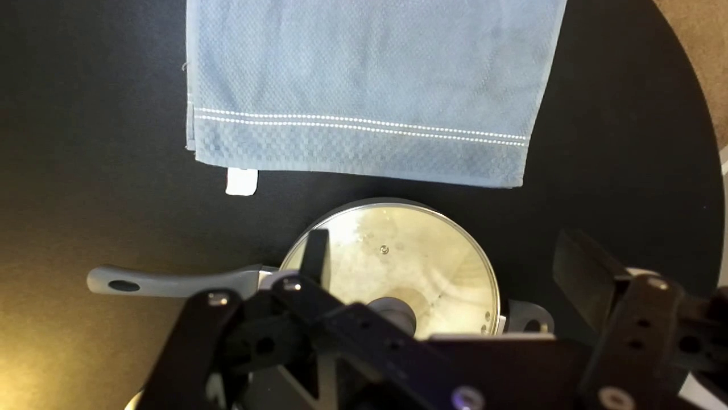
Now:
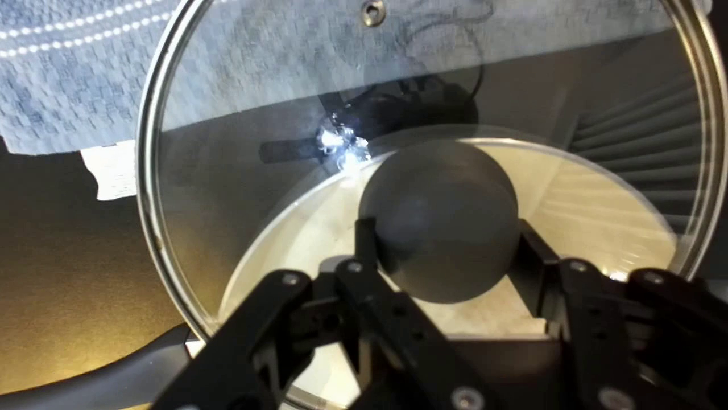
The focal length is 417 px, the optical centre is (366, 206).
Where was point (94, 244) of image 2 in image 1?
[211, 216]
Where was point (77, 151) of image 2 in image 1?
[226, 167]
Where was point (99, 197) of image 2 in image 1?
[227, 192]
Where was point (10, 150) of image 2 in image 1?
[196, 158]
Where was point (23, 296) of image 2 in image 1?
[158, 235]
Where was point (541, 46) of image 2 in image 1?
[454, 177]
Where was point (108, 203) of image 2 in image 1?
[229, 196]
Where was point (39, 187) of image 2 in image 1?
[198, 180]
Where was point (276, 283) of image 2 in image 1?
on the gripper
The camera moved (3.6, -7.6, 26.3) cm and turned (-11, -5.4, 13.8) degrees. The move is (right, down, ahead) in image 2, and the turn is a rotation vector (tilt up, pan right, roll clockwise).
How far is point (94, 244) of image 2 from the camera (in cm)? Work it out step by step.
Same point in image 1: (211, 216)
Lens distortion: small
With the camera's turn undone = (211, 216) rotated by (11, 5.4, -13.8) degrees = (250, 168)
Disparity in x = 250 - 94 = 156 px
Pixels from centre = 250 - 366 = -116 px
Depth = (focal length * move right - pixels from centre * move ahead) / disparity = (417 * 3.6 - (-116) * 26.3) / 156 = (1501.2 - (-3050.8)) / 156 = 4552 / 156 = 29.2 cm
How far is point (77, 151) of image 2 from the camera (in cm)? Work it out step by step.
Same point in image 1: (226, 167)
Lens distortion: small
With the camera's turn undone = (226, 167) rotated by (11, 5.4, -13.8) degrees = (250, 117)
Disparity in x = 250 - 77 = 173 px
Pixels from centre = 250 - 366 = -116 px
Depth = (focal length * move right - pixels from centre * move ahead) / disparity = (417 * 3.6 - (-116) * 26.3) / 173 = (1501.2 - (-3050.8)) / 173 = 4552 / 173 = 26.3 cm
